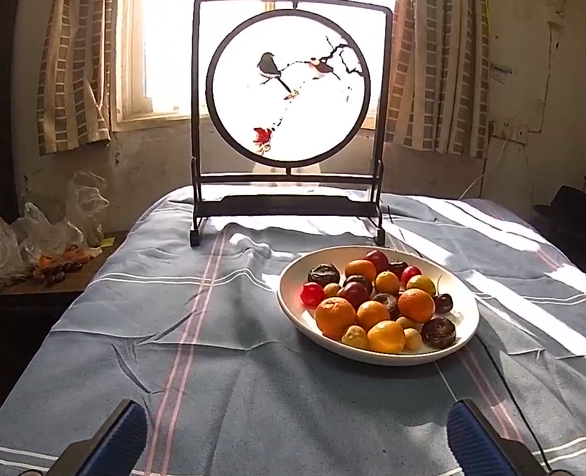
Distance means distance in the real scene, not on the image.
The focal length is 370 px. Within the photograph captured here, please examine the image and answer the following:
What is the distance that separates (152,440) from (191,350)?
0.13 metres

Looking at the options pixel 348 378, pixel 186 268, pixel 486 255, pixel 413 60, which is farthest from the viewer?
pixel 413 60

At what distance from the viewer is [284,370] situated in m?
0.35

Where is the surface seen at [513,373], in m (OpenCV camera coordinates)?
(0.249, 0.141, 0.336)

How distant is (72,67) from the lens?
1037 millimetres

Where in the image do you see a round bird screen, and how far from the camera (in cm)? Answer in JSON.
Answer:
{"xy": [289, 91], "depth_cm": 63.5}

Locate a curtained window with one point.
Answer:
(271, 11)

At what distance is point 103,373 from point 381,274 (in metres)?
0.36

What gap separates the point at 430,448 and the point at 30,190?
1.68 metres

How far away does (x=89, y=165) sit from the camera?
130.7cm

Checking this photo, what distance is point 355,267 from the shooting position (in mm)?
493

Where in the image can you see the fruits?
(375,301)

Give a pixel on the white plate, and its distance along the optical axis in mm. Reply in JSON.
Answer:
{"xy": [465, 307], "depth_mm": 436}

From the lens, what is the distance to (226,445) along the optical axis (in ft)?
0.88

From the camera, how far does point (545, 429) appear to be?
0.27 metres

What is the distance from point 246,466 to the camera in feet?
0.82

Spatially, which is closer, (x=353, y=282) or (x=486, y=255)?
(x=353, y=282)

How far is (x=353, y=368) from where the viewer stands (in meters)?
0.36

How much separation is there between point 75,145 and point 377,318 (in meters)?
1.17

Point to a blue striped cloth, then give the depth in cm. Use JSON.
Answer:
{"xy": [277, 423], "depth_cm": 29.3}

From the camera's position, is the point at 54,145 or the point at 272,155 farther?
the point at 54,145

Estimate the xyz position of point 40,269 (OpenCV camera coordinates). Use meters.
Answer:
(-0.861, 0.072, 1.040)
